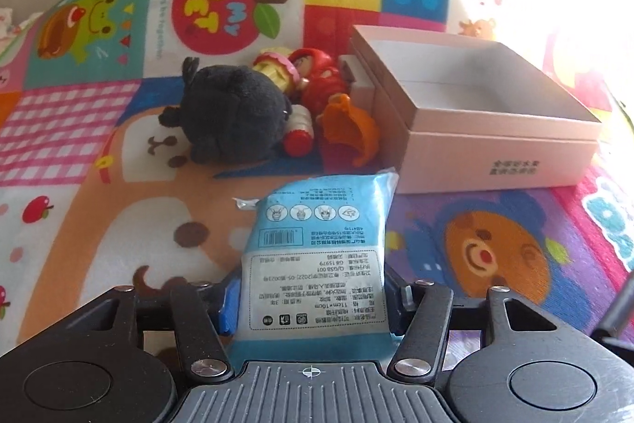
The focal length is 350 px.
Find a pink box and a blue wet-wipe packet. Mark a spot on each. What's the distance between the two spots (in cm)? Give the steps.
Pink box: at (489, 151), depth ≈ 22.0 cm
Blue wet-wipe packet: at (316, 262), depth ≈ 12.5 cm
Difference in the image plane ≈ 13.5 cm
Depth difference = 22.0 - 12.5 = 9.5 cm
Total distance = √(difference in the image plane² + depth difference²) = √(13.5² + 9.5²) = 16.5 cm
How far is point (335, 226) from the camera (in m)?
0.136
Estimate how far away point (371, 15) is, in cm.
40.4
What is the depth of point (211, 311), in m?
0.095
